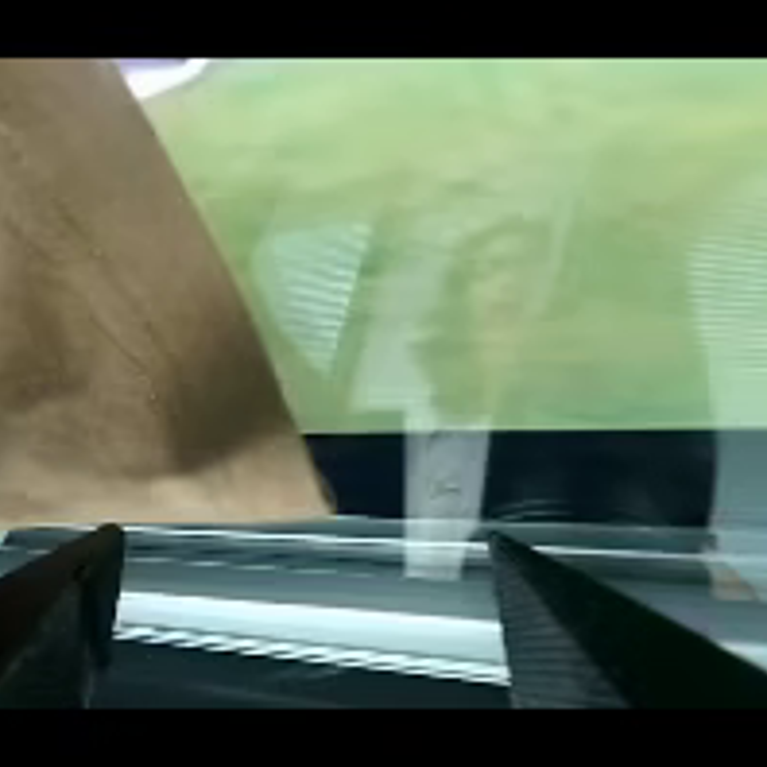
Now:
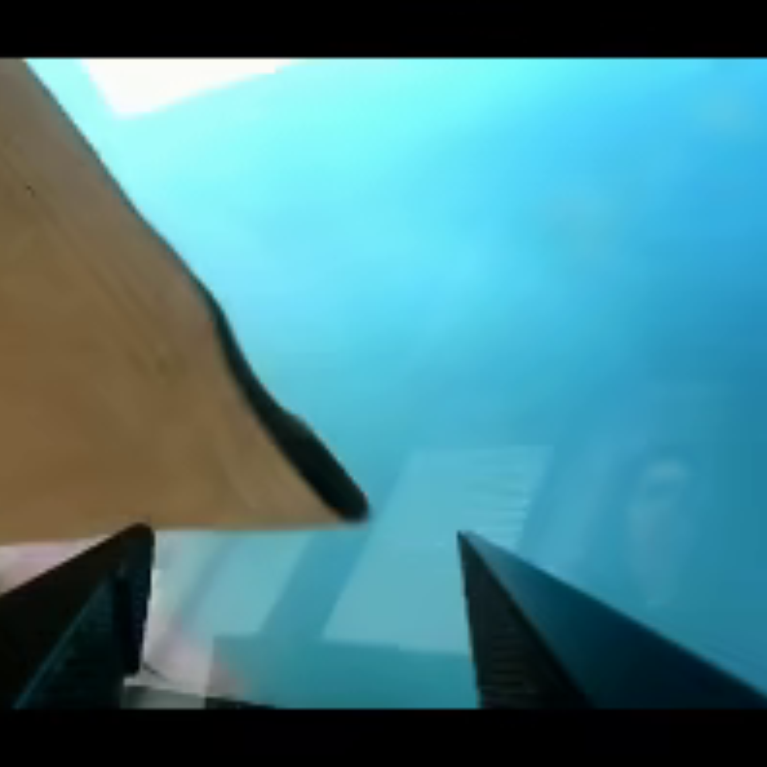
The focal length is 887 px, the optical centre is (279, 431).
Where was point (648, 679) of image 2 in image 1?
on the gripper
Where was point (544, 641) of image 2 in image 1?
on the gripper
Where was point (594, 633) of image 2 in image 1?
on the gripper
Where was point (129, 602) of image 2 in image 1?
on the gripper
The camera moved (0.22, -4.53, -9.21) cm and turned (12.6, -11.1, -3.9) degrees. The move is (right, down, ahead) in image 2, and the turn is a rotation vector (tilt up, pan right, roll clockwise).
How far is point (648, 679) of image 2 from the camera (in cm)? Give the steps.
Match in image 1: it moves with the camera, so can't triangulate
Estimated depth ≈ 10.6 cm
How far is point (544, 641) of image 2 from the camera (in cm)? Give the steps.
Match in image 1: it moves with the camera, so can't triangulate
Estimated depth ≈ 12.4 cm
